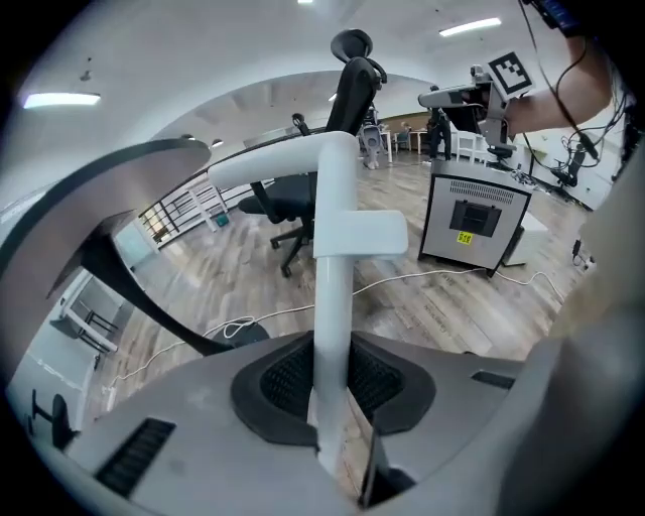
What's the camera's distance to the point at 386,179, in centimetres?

202.3 centimetres

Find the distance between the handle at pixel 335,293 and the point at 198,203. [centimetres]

248.5 centimetres

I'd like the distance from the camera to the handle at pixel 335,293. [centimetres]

8.9 centimetres

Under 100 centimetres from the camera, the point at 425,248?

yes

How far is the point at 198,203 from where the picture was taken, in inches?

65.7 inches

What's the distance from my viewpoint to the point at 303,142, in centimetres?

9.5 centimetres

